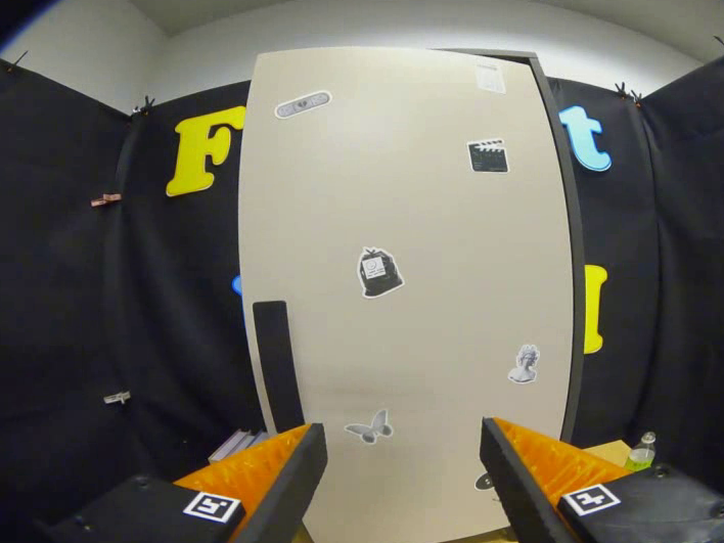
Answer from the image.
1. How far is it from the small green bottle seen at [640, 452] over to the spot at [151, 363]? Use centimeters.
The distance of the small green bottle seen at [640, 452] from the spot at [151, 363] is about 117.1 cm.
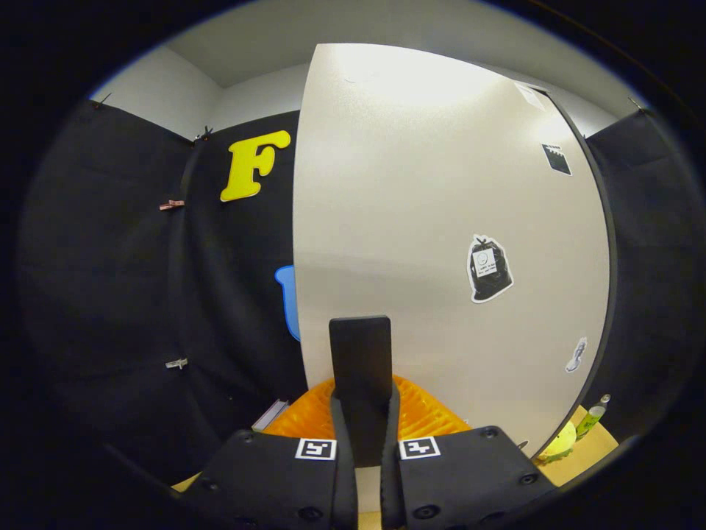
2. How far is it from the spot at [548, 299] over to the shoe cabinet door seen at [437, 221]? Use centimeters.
The distance of the spot at [548, 299] from the shoe cabinet door seen at [437, 221] is about 14.3 cm.
